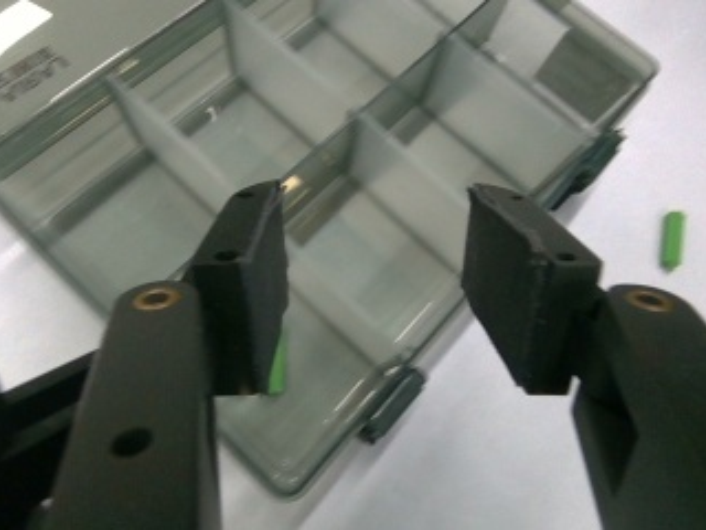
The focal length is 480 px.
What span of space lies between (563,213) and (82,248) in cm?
18.9

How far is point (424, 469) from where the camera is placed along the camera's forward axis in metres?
0.163

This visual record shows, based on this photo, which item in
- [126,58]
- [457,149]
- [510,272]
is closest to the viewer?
[510,272]

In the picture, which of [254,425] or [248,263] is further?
[254,425]

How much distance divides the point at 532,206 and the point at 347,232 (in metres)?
0.095

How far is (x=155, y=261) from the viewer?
173 millimetres

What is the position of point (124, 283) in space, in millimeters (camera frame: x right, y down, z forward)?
(-81, 7, 169)

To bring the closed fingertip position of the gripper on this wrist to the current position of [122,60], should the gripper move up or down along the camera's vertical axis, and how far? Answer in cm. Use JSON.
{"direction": "up", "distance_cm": 6.1}

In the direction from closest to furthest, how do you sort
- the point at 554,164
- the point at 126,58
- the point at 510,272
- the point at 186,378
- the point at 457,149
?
1. the point at 186,378
2. the point at 510,272
3. the point at 126,58
4. the point at 554,164
5. the point at 457,149

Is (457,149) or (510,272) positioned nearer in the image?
(510,272)

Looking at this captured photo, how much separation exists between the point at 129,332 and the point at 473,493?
0.137m

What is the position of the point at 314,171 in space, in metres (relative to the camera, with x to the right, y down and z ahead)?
(-0.013, -0.032, 0.161)

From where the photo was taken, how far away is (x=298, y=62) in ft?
0.518

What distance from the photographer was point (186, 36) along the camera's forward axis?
16.5 cm

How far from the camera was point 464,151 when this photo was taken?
0.203 metres

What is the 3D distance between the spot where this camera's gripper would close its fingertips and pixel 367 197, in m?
0.086

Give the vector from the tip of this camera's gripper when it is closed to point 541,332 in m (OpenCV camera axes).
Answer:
(0.029, 0.016, -0.025)

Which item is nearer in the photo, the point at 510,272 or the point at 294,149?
the point at 510,272

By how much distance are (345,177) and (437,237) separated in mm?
45

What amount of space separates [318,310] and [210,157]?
0.075 metres

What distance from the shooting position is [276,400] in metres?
0.164

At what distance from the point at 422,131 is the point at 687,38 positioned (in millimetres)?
157

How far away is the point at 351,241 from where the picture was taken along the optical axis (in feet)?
0.606

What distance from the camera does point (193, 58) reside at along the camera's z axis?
0.199m

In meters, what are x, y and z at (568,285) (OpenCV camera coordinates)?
(0.035, 0.003, 0.079)

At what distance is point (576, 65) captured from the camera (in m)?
0.196

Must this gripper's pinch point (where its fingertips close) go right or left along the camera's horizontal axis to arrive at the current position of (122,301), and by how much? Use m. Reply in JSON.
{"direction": "left", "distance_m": 0.040}
